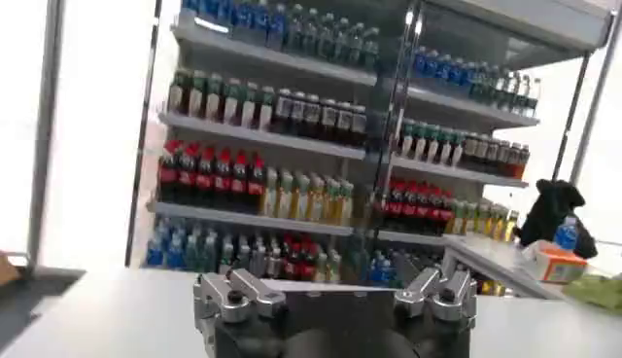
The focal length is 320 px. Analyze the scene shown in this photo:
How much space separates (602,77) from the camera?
7.908 ft

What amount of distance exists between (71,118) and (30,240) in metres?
0.70

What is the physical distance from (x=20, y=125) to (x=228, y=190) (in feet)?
4.05

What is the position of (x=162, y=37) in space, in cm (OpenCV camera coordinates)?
(-54.3, -53.0, 115.9)

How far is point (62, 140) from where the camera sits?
169.4cm

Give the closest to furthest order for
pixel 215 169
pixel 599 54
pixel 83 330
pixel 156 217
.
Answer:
pixel 83 330, pixel 215 169, pixel 156 217, pixel 599 54

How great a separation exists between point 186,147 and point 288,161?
528 mm

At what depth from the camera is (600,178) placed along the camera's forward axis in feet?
8.21

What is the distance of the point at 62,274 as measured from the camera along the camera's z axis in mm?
1799

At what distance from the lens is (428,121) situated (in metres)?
1.86

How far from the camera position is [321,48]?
1433 mm

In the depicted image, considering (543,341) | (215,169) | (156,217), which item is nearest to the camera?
(543,341)

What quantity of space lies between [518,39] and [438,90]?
603 millimetres

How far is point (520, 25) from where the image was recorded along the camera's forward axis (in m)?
1.60

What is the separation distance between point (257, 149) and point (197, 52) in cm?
52.1

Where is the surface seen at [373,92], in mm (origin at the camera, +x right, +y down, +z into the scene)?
(287, -420, 1494)

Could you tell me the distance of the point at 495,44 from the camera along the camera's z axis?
1805mm

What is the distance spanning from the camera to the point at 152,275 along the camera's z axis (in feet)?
1.94

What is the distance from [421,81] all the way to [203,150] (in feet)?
3.59

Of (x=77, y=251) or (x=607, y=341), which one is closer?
(x=607, y=341)

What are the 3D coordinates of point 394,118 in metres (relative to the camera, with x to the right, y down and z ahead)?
(0.340, -0.269, 1.330)

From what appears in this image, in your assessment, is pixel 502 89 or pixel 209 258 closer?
pixel 209 258
